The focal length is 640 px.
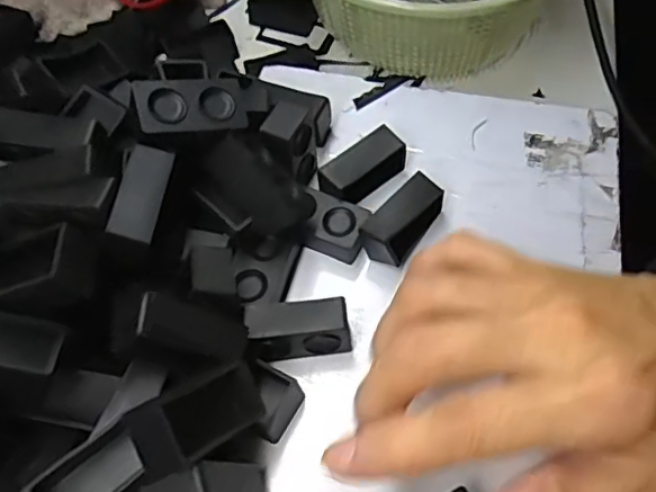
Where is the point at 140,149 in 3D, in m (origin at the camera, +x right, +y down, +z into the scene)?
(-0.071, -0.038, 0.256)

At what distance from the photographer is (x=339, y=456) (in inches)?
7.42

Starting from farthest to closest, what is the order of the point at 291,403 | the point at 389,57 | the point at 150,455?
the point at 389,57
the point at 291,403
the point at 150,455

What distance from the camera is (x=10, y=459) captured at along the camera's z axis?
23.6 centimetres

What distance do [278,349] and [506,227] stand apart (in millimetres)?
122

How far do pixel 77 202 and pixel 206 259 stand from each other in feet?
0.160

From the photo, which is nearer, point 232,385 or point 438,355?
point 438,355

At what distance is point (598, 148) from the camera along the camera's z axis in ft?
1.032

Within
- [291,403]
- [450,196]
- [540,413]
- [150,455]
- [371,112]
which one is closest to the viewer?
[540,413]

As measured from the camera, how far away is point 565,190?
303 millimetres

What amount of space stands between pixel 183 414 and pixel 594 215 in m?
0.204

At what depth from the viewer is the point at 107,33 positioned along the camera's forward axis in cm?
39.0

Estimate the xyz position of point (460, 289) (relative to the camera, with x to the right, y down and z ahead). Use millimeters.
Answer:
(43, 14, 199)

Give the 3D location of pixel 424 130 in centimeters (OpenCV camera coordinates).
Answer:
(5.1, -6.1, 32.7)

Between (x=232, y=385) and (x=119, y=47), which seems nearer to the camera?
(x=232, y=385)

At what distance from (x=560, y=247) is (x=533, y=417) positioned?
0.470 ft

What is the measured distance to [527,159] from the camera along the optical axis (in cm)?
31.6

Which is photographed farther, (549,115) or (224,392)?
(549,115)

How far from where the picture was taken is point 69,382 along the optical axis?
252 millimetres

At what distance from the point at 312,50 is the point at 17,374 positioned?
269mm

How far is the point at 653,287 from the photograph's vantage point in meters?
0.199

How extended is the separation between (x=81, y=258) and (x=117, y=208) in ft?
0.070

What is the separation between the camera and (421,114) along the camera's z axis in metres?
0.333
